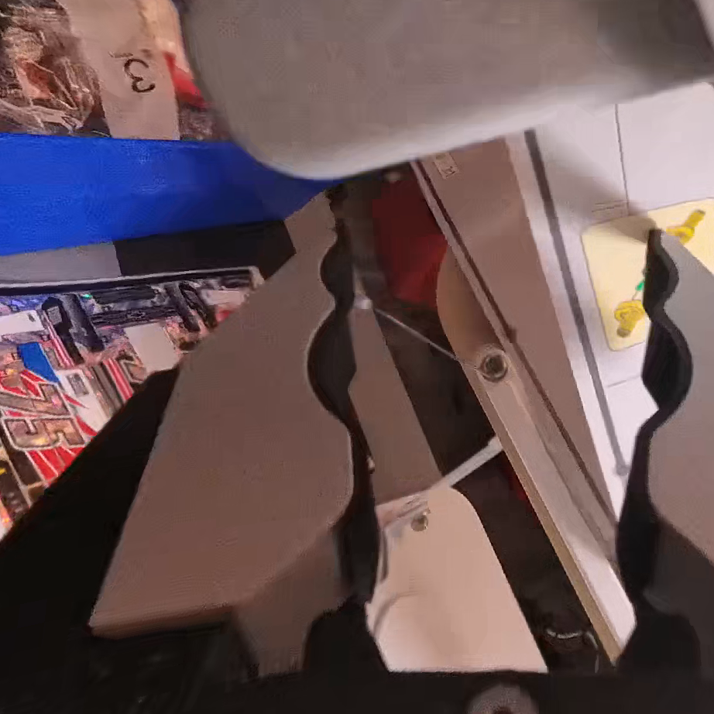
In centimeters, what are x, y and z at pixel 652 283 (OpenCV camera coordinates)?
(5.9, -1.5, 11.2)

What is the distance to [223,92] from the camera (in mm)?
62

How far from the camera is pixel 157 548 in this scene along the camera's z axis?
3.00 inches

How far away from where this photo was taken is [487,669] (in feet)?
1.289

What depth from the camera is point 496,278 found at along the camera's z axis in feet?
0.894

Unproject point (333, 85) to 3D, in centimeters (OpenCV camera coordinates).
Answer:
(-0.2, -2.5, 5.7)

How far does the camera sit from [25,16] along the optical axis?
0.339 m

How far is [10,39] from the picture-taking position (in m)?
0.334

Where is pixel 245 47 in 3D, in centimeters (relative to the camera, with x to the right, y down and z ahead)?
(-1.0, -2.9, 5.9)

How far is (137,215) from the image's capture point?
0.374m

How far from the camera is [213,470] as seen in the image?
8.4 cm

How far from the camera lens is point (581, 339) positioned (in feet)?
0.478
